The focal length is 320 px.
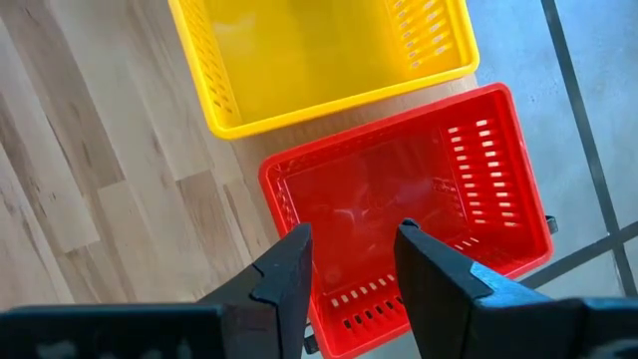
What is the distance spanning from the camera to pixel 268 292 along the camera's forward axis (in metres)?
0.061

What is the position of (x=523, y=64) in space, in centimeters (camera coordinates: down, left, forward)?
(-45.3, -77.6, 125.0)

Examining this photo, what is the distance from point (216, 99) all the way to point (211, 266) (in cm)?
24.6

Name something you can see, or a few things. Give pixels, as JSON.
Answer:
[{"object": "red basket", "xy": [400, 199]}]

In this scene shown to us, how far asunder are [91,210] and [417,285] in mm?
359

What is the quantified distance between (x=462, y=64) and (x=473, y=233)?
128 mm

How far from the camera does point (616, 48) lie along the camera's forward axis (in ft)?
4.468

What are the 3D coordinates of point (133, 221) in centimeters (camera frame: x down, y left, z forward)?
(4.4, 20.2, 33.8)

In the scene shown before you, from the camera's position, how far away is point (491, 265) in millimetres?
203

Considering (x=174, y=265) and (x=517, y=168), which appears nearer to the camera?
(x=517, y=168)

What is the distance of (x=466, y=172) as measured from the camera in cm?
23.7

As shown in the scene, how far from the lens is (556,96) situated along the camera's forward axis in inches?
50.79

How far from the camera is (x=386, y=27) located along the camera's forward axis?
24.1 cm

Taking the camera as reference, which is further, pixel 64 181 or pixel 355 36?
pixel 64 181

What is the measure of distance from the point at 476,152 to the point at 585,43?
5.122 ft

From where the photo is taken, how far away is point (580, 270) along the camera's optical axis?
132.4cm

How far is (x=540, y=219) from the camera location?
0.196 metres
